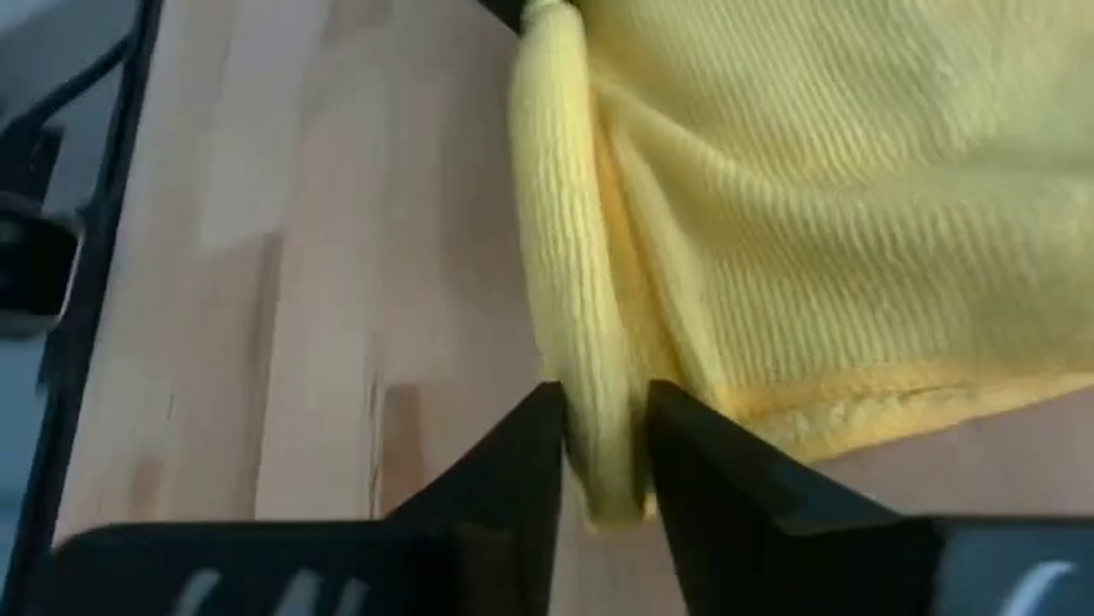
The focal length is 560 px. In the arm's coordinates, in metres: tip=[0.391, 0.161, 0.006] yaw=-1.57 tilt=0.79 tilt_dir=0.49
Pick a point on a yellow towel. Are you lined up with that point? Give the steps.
Yellow towel: pixel (804, 163)
Where the gripper would land if it went straight down: (604, 404)
Error right in the image ≈ 0.042 m
Error up in the image ≈ 0.048 m
Image right, in the arm's axes = (cos(yaw), sin(yaw)) = (cos(-1.57), sin(-1.57)) = (0.001, -1.000)
Image up, in the arm's axes = (-sin(yaw), cos(yaw)) = (1.000, 0.001)
Move = error right × image right + error up × image up = 0.042 × (0.001, -1.000) + 0.048 × (1.000, 0.001) = (0.048, -0.042) m
New position = tip + move = (0.391, 0.161) + (0.048, -0.042) = (0.439, 0.119) m
Length of the move = √(0.048² + (-0.042)²) = 0.064 m
Lined up (within 0.02 m)? 0.064 ≥ 0.02, so no
